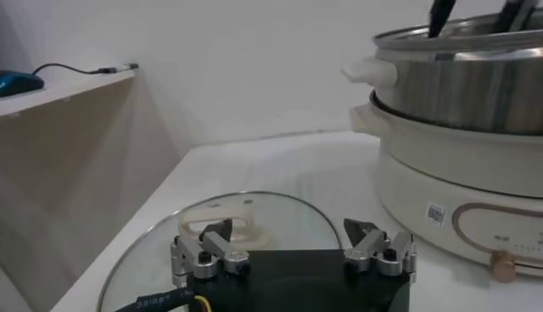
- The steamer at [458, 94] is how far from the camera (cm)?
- 22.6 centimeters
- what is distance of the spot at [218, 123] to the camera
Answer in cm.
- 69.6 centimeters
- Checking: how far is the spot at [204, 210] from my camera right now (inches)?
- 12.6 inches
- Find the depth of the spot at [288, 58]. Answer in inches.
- 24.4 inches
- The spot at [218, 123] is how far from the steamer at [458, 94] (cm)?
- 55.3 centimeters
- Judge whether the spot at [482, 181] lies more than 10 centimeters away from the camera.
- yes
